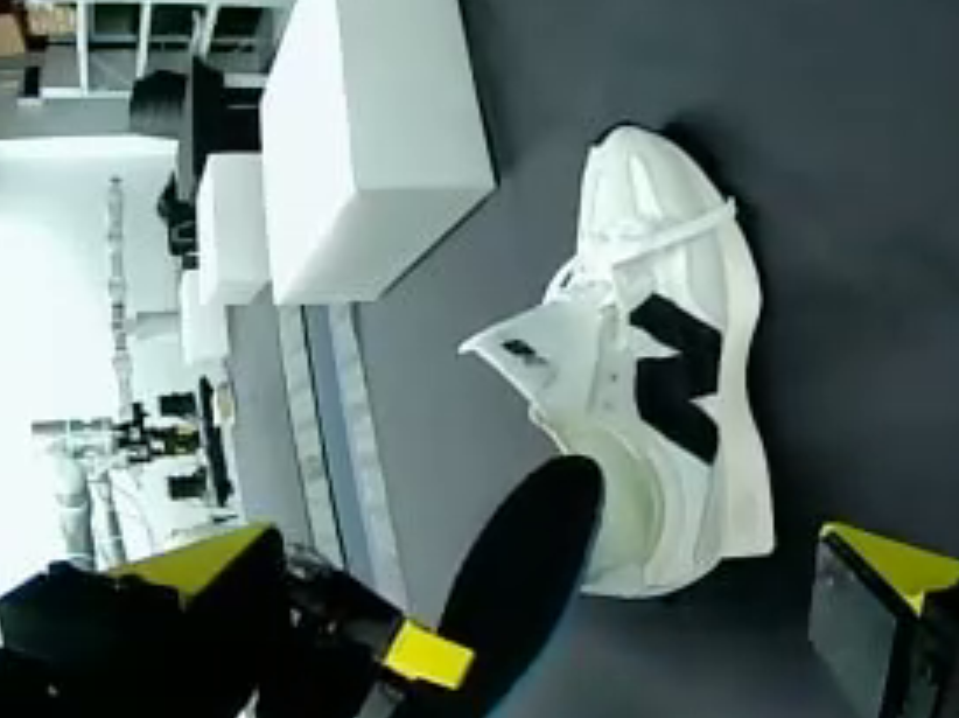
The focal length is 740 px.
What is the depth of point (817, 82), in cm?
37.8
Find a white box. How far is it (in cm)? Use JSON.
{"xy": [372, 134], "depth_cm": 63.1}
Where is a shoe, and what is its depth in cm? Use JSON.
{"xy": [628, 362], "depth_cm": 40.5}
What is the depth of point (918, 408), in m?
0.33
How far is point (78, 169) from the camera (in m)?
4.29
